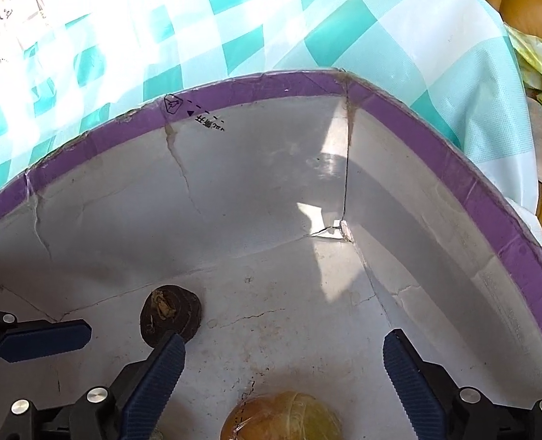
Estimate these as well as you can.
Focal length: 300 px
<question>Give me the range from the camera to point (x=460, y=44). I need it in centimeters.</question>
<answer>The distance from the camera to point (x=460, y=44) is 10.5 centimeters.</answer>
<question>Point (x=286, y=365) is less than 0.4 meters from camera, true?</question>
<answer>yep</answer>
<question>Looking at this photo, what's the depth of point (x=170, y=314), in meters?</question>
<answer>Point (x=170, y=314) sits 0.155 meters from the camera.</answer>
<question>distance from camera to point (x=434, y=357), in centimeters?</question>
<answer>The distance from the camera to point (x=434, y=357) is 11.4 centimeters.</answer>
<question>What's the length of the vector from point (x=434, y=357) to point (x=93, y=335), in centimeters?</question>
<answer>As the crow flies, point (x=434, y=357) to point (x=93, y=335) is 21.6 centimeters.</answer>
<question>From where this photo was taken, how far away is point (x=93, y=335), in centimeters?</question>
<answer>The range from the camera to point (x=93, y=335) is 17.5 centimeters.</answer>
